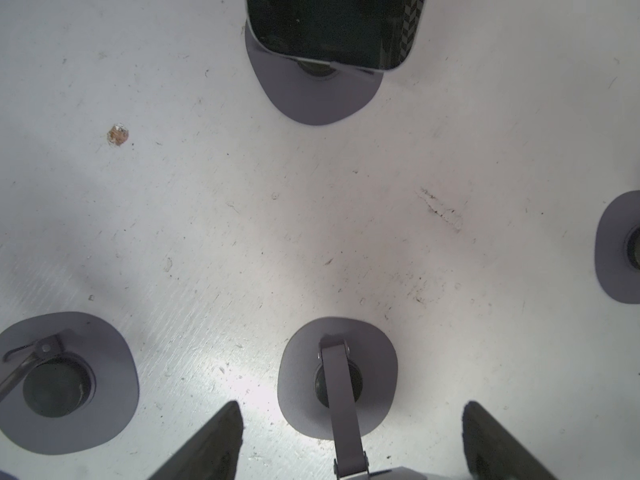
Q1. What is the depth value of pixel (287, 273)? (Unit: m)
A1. 0.180

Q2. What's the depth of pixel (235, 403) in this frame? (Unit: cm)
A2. 8.8

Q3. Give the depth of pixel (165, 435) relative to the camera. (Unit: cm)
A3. 17.9

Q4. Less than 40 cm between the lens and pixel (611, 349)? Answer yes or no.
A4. Yes

